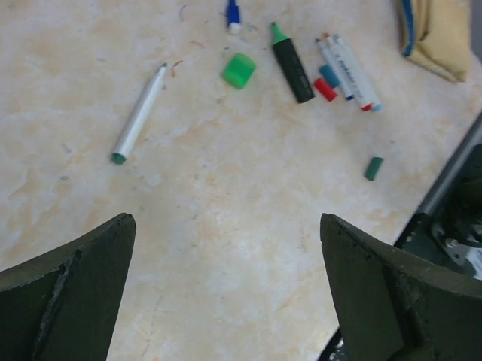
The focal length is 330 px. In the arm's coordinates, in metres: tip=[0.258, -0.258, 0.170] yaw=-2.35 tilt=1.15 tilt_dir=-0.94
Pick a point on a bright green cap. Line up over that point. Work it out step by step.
Bright green cap: at (239, 71)
Spot straight below the gripper: (167, 243)
Offset right in the image ≈ 0.063 m
Offset up in the image ≈ 0.179 m
Image right, in the arm's axes = (cos(yaw), sin(yaw)) = (cos(-2.35), sin(-2.35)) = (-0.703, -0.711)
Image up, in the arm's axes = (-sin(yaw), cos(yaw)) = (0.711, -0.703)
Move = offset right × image right + offset up × image up = 0.063 × (-0.703, -0.711) + 0.179 × (0.711, -0.703) = (0.083, -0.171) m
Goal = tip + move = (0.258, -0.258) + (0.083, -0.171) = (0.341, -0.429) m
Distance to move = √(0.083² + (-0.171)²) = 0.190 m
Lined up already (within 0.02 m)? 0.190 ≥ 0.02, so no
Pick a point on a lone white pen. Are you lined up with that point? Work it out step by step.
Lone white pen: at (138, 114)
Spot straight below the gripper: (167, 243)
Offset right in the image ≈ -0.035 m
Offset up in the image ≈ 0.114 m
Image right, in the arm's axes = (cos(yaw), sin(yaw)) = (cos(-2.35), sin(-2.35)) = (-0.703, -0.711)
Image up, in the arm's axes = (-sin(yaw), cos(yaw)) = (0.711, -0.703)
Move = offset right × image right + offset up × image up = -0.035 × (-0.703, -0.711) + 0.114 × (0.711, -0.703) = (0.106, -0.055) m
Goal = tip + move = (0.258, -0.258) + (0.106, -0.055) = (0.364, -0.313) m
Distance to move = √(0.106² + (-0.055)²) = 0.119 m
Lined up (within 0.02 m)? 0.119 ≥ 0.02, so no
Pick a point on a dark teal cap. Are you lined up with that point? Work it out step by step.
Dark teal cap: at (373, 168)
Spot straight below the gripper: (167, 243)
Offset right in the image ≈ 0.247 m
Offset up in the image ≈ 0.098 m
Image right, in the arm's axes = (cos(yaw), sin(yaw)) = (cos(-2.35), sin(-2.35)) = (-0.703, -0.711)
Image up, in the arm's axes = (-sin(yaw), cos(yaw)) = (0.711, -0.703)
Move = offset right × image right + offset up × image up = 0.247 × (-0.703, -0.711) + 0.098 × (0.711, -0.703) = (-0.104, -0.245) m
Goal = tip + move = (0.258, -0.258) + (-0.104, -0.245) = (0.154, -0.503) m
Distance to move = √((-0.104)² + (-0.245)²) = 0.266 m
Lined up (within 0.02 m)? 0.266 ≥ 0.02, so no
